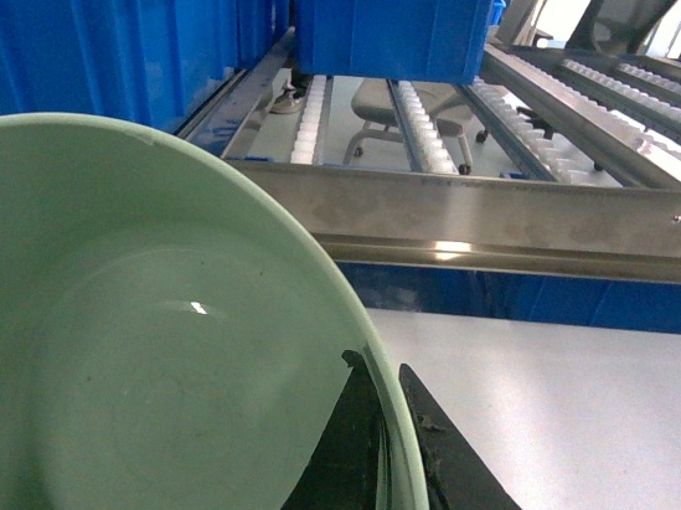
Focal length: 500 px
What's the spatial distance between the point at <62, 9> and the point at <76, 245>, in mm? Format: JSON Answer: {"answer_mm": 357}
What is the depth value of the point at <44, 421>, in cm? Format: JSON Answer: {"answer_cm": 11.7}
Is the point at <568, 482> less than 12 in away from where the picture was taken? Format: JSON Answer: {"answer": false}
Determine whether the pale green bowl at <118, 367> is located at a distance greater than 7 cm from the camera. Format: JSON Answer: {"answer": true}
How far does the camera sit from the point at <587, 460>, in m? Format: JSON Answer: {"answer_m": 0.435}
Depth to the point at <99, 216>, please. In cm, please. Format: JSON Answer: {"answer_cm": 10.2}
